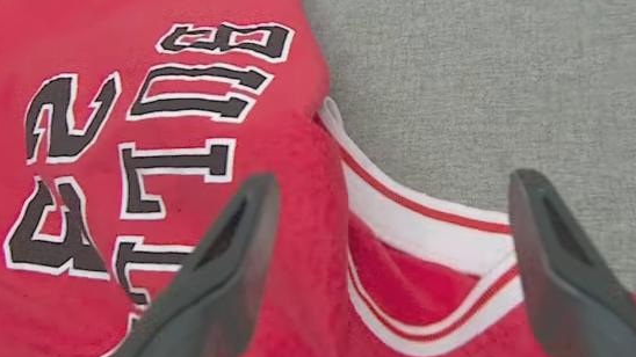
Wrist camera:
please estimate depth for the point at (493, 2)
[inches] 9.3
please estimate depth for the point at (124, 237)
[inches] 8.1
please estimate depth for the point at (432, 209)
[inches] 7.8
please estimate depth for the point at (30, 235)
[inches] 10.0
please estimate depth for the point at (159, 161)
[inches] 7.9
